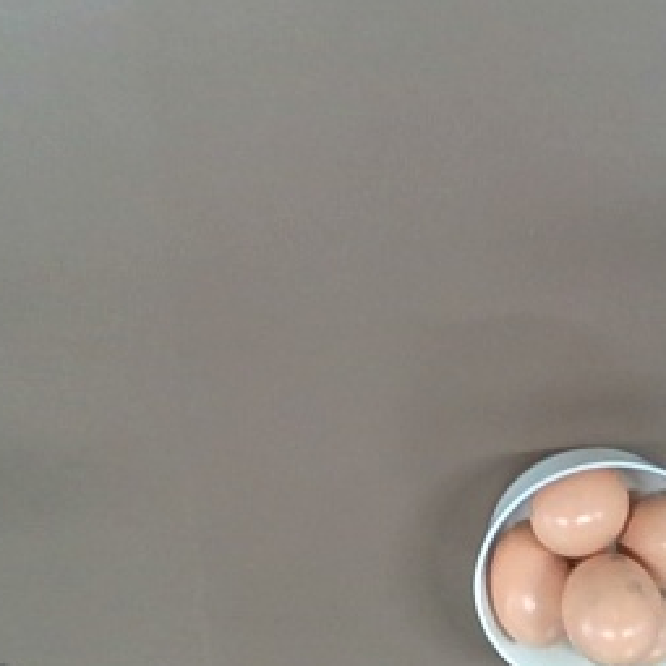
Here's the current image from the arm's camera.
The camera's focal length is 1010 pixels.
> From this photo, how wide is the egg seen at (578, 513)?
It's about 43 millimetres across.
